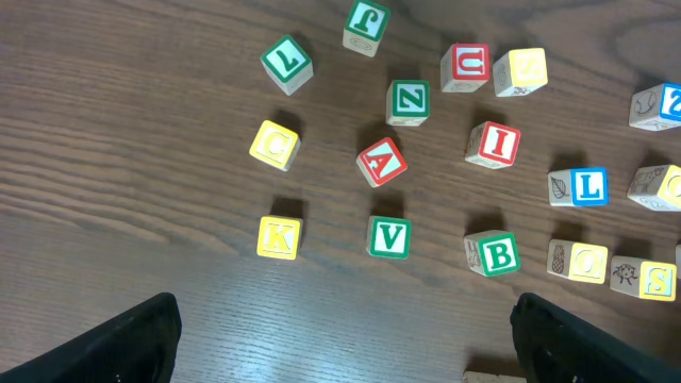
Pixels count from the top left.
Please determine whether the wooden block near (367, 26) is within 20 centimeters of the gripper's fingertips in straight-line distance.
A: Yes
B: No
B: No
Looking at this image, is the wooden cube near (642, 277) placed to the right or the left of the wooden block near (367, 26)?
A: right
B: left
A: right
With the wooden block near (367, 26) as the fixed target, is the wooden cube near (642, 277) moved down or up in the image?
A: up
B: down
A: up
